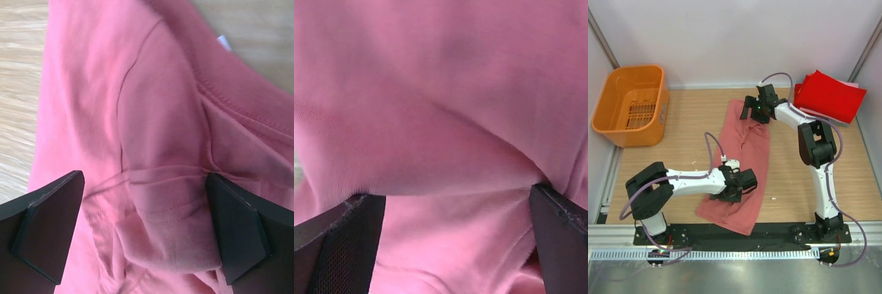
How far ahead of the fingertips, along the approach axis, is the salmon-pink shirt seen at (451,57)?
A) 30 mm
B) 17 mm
A)
